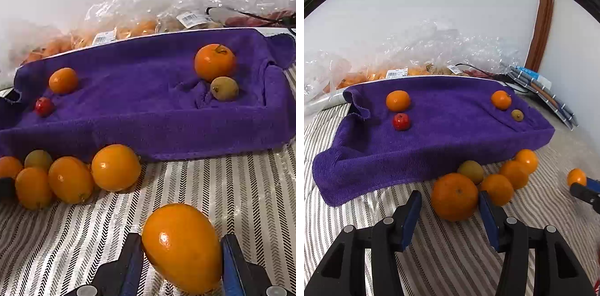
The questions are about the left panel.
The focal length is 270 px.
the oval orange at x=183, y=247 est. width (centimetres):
3.0
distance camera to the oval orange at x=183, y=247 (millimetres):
104
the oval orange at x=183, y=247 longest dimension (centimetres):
4.3
